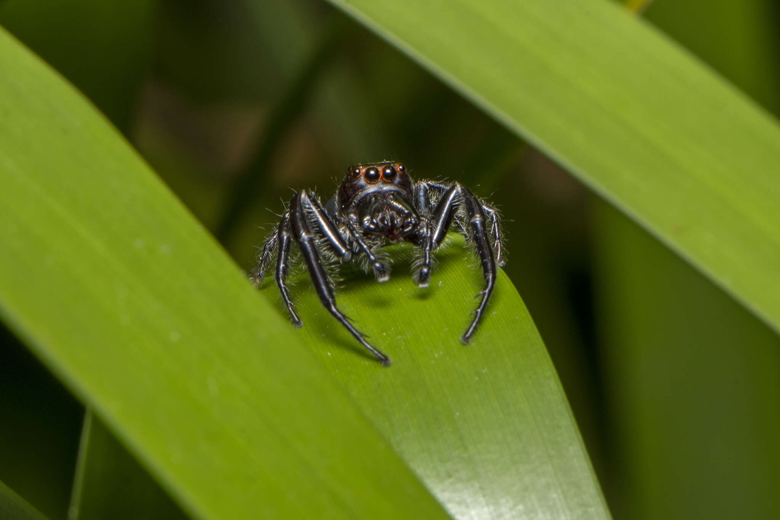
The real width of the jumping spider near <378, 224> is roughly 0.012 metres.
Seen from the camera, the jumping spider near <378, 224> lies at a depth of 0.045 metres.
